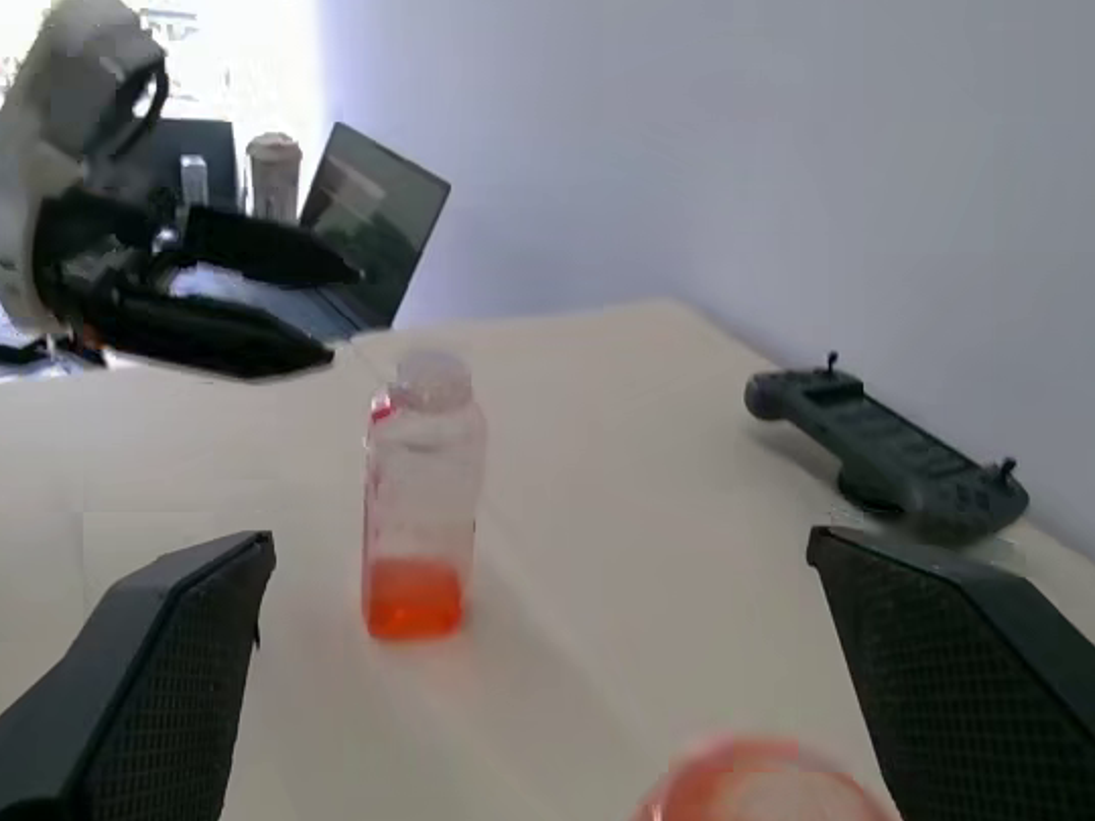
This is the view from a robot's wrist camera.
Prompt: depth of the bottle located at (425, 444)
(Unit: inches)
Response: 14.0 in

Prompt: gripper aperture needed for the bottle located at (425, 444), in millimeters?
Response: 54 mm

